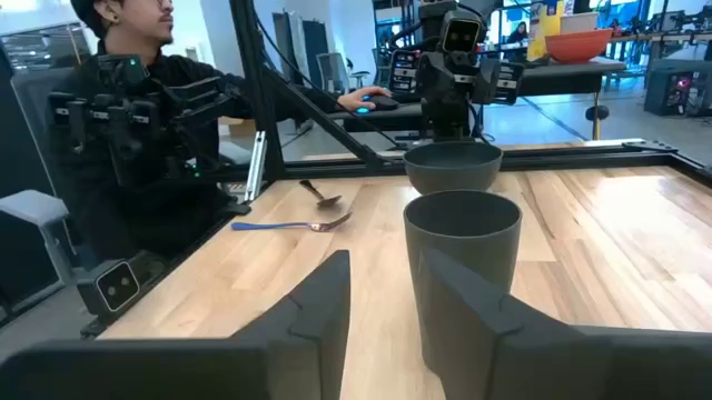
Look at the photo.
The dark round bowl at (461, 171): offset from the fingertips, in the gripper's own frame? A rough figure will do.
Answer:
right by 14 cm, then down by 8 cm, then forward by 38 cm
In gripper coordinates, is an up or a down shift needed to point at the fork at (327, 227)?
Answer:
down
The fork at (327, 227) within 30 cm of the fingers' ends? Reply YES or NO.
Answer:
NO
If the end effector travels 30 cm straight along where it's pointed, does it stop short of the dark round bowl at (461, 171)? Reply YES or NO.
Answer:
YES
